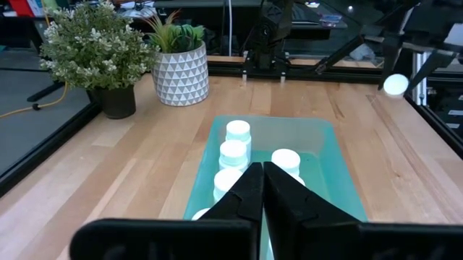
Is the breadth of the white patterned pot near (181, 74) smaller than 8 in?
yep
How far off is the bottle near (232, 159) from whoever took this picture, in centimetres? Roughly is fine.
Somewhere near 31 cm.
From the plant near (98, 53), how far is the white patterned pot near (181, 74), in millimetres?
About 163 mm apart.
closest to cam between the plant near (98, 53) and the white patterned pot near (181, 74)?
The plant, by the look of it.
